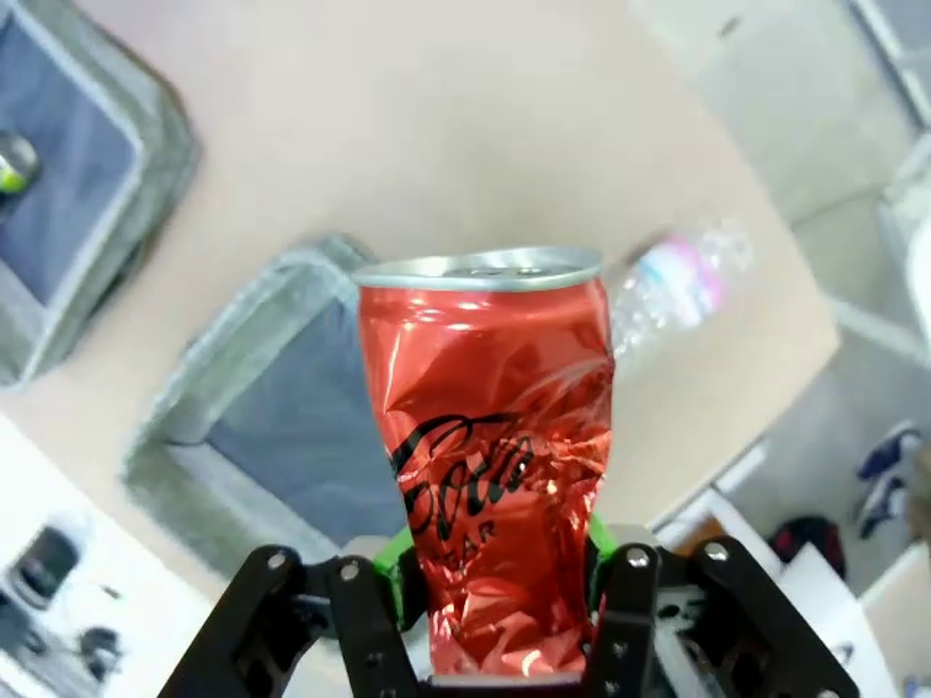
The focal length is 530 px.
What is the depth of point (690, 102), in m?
0.316
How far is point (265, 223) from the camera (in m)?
0.330
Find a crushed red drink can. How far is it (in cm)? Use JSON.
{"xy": [489, 362], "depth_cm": 9.6}
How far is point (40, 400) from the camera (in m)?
0.360
